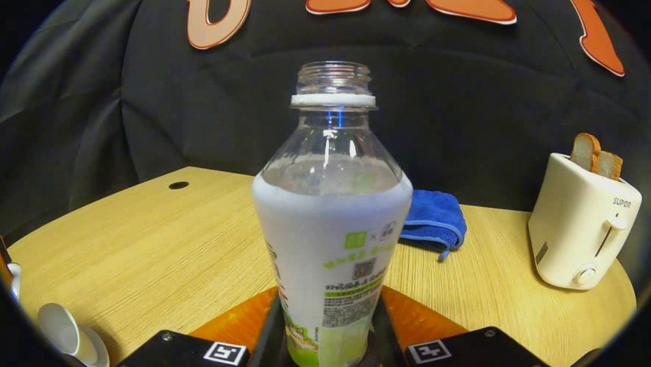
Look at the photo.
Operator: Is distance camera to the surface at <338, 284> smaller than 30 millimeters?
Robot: no
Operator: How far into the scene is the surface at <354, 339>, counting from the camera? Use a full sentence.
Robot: The distance between the lens and the surface at <354, 339> is 91 millimeters.
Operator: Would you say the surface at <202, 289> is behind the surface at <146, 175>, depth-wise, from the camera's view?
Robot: no
